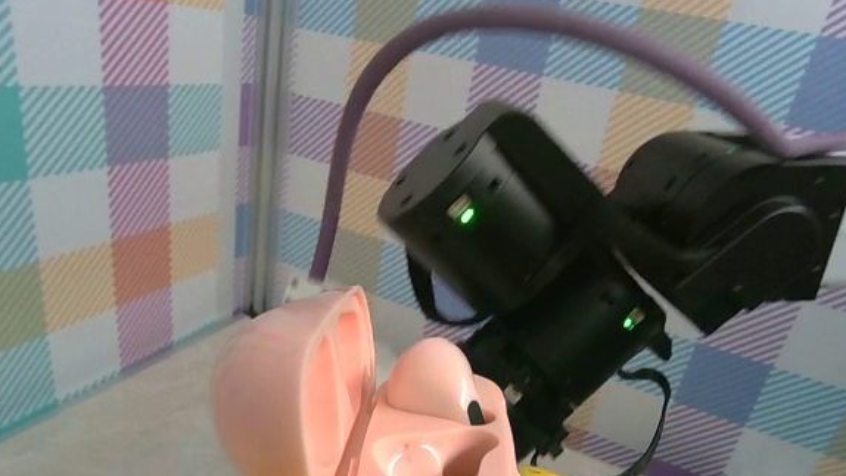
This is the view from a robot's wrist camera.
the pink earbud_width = 1.2 cm
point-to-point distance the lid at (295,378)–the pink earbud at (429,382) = 2.4 cm
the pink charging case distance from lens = 6.3 cm
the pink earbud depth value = 8.2 cm
